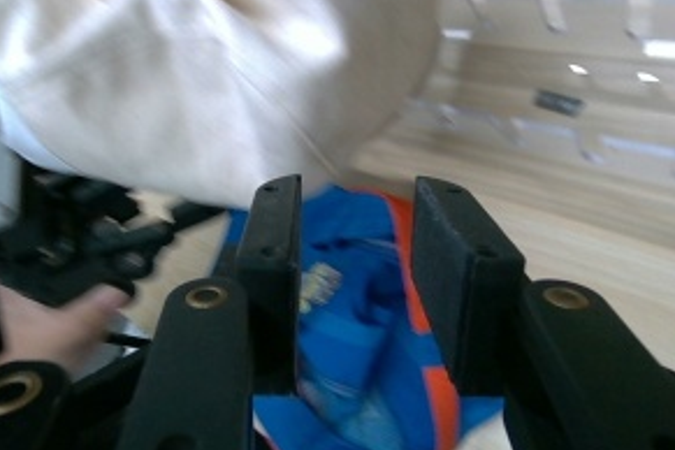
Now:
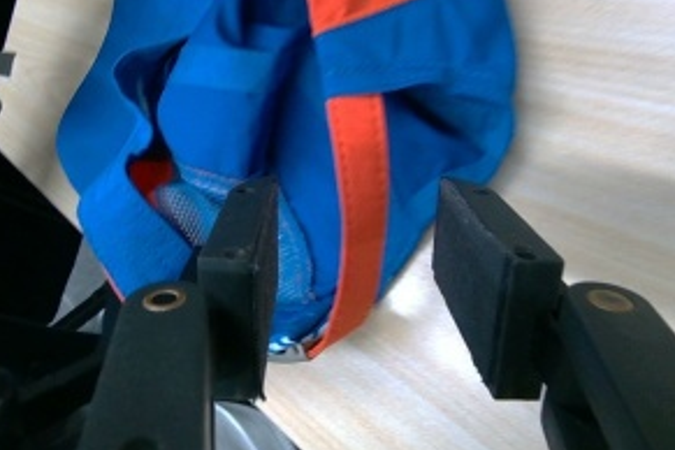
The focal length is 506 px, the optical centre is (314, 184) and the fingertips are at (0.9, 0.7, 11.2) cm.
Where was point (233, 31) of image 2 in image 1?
[362, 312]
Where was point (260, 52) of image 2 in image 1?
[377, 326]
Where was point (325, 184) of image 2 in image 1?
[417, 397]
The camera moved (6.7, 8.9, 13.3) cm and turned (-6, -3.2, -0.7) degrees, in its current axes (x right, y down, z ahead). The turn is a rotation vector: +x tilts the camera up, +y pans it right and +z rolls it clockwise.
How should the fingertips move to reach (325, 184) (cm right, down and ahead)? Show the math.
In image 1: (417, 397)
Lens distortion: small
Without the rotation = (417, 397) rotated by (6, 3.2, 0.7) degrees = (440, 341)
Disparity in y = 341 - 184 = 157 px
Pixels from centre = 341 - 184 = 157 px
Depth = (focal length × move down - pixels from centre × move ahead) / disparity = (506 × 8.9 - 157 × 13.3) / 157 = (4503.4 - 2088.1) / 157 = 2415.3 / 157 = 15.4 cm
Right of the camera = (x - centre x) × depth / focal length = (325 - 314) × 15.4 / 506 = 0.3 cm
Down from the camera = (y - centre y) × depth / focal length = (184 - 184) × 15.4 / 506 = 0.0 cm
From the fingertips = (right, down, depth) - fingertips = (0.3, 0.0, 15.4) - (0.9, 0.7, 11.2) = (-0.6, -0.7, 4.2) cm
If I closed now, would that point be between the fingertips? no
